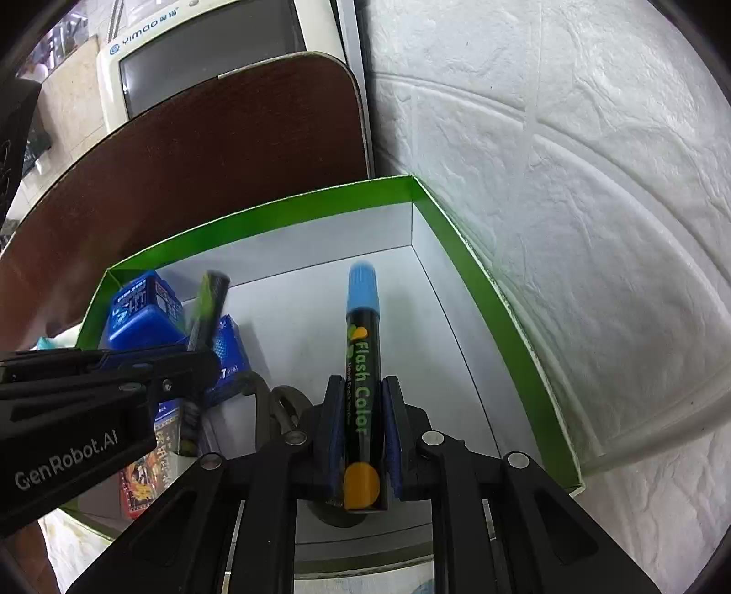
farther target (the blue marker at (363,347), pixel (445,378)): Pixel (445,378)
closer: pixel (450,284) or pixel (185,387): Pixel (185,387)
pixel (352,107) distance to camera: 0.158m
d(pixel (574,314), the blue marker at (363,347)): 0.090m
distance from camera to pixel (290,140): 0.166m
pixel (225,140) camera range: 0.151m
pixel (445,378) / pixel (185,387) distance: 0.139m
